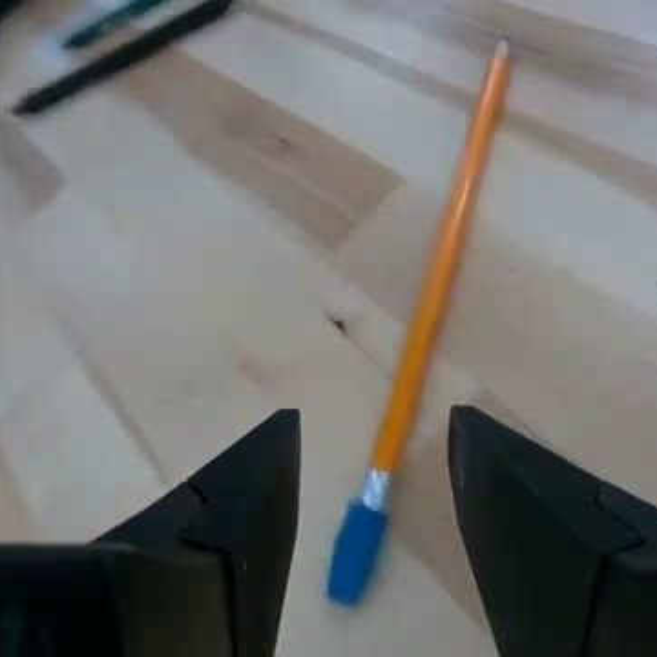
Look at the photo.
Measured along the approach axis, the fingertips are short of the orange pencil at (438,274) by 8.6 cm.
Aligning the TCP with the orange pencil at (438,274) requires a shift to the right.
